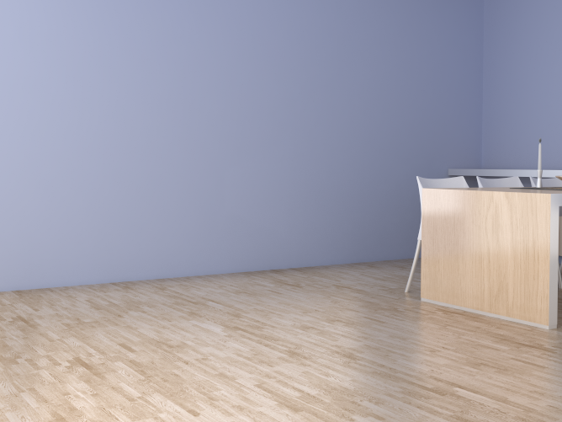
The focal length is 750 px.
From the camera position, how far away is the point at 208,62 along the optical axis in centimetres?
576

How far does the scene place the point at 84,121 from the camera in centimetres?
529

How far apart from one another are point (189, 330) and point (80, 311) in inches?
34.0

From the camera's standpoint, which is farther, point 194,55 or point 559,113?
point 559,113

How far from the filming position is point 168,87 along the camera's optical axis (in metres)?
5.60

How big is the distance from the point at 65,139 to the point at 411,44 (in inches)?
130

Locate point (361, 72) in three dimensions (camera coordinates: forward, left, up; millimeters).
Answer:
(6528, -710, 1227)

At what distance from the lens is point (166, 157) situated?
5.62 m

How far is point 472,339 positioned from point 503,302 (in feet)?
1.92

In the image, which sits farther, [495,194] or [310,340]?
[495,194]

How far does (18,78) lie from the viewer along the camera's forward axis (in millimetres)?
5047

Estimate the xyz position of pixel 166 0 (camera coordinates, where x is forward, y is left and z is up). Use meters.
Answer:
(5.55, 0.85, 1.57)

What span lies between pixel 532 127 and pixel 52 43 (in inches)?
168

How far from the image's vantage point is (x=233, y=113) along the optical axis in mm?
5895

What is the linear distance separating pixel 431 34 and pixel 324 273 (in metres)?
2.60

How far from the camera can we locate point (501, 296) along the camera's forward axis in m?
4.17

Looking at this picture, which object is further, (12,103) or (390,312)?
(12,103)

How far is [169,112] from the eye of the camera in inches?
221

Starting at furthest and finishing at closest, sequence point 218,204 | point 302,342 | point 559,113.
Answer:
point 559,113 > point 218,204 > point 302,342

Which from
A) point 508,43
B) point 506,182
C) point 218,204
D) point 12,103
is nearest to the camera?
point 12,103

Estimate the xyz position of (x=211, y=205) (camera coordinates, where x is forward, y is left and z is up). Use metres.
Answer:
(5.84, 0.54, 0.05)

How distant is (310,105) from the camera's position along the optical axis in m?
6.26

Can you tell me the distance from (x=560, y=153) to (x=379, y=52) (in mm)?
1860
